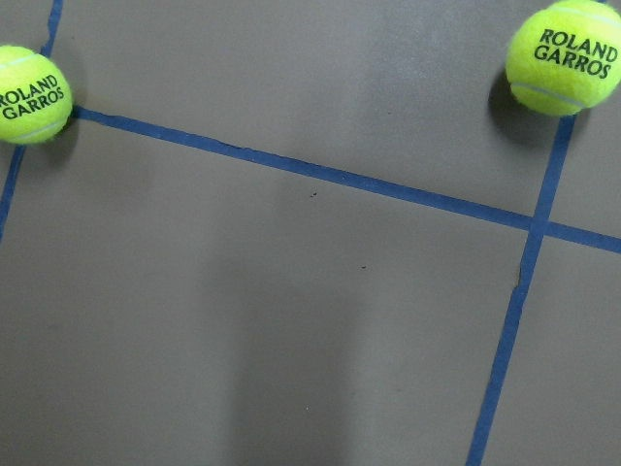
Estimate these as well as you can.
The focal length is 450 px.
Q1. At what distance from the camera does the spot at pixel (291, 139) appear in cm? No need to be exact. Tell me briefly.
A1. About 34 centimeters.

Q2. At what distance from the camera does the spot at pixel (426, 304) appear in cm? No need to be exact. Tell me briefly.
A2. About 32 centimeters.

Q3. At what distance from the camera does the spot at pixel (551, 87) appear in cm? No need to be exact. Tell me briefly.
A3. About 27 centimeters.

